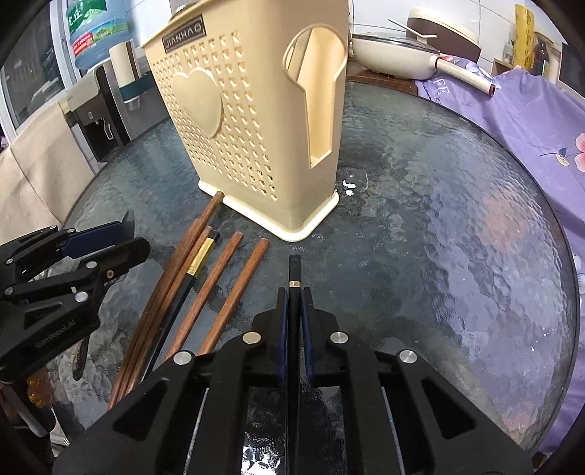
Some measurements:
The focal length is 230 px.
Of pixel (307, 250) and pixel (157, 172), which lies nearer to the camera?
Pixel (307, 250)
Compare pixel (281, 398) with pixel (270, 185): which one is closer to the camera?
Pixel (281, 398)
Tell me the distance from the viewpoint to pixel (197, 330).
12.6 cm
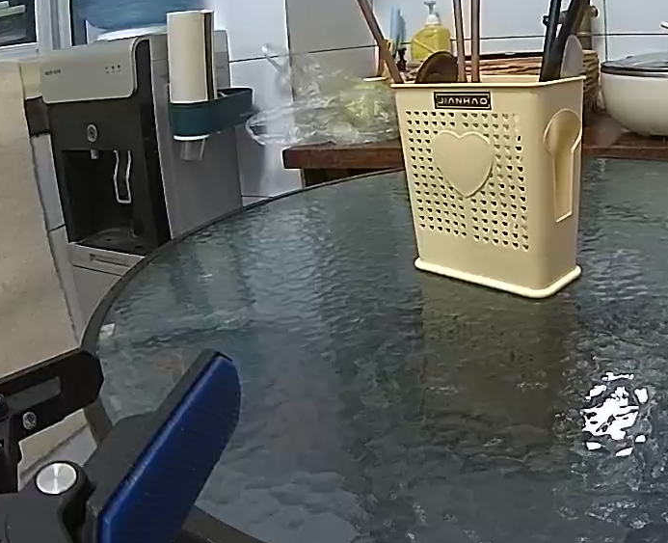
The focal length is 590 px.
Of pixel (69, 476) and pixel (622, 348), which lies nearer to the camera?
Pixel (69, 476)
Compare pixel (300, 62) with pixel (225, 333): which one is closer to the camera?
Pixel (225, 333)
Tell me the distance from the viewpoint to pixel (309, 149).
113.4 cm
